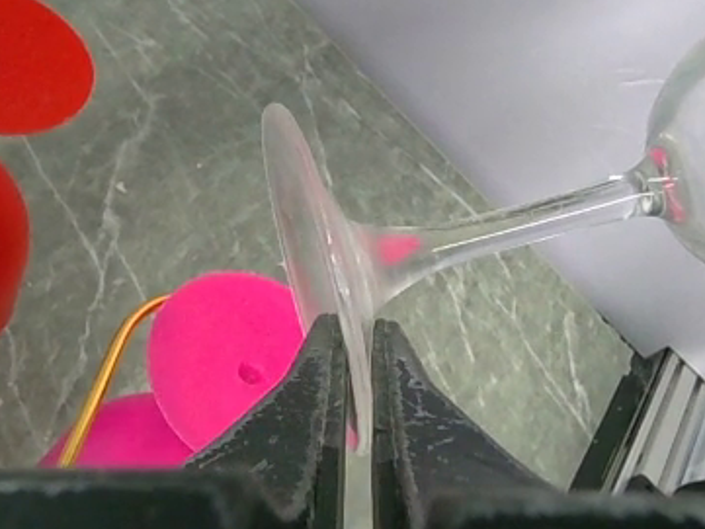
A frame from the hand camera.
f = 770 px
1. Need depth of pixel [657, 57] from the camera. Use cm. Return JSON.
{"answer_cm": 71}
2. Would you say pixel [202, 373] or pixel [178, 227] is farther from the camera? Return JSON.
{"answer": "pixel [178, 227]"}
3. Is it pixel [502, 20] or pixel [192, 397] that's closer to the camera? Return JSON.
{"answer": "pixel [192, 397]"}
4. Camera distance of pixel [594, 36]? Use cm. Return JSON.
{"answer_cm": 73}
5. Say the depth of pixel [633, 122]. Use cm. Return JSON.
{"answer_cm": 75}
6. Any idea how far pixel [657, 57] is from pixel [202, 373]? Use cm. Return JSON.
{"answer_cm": 62}
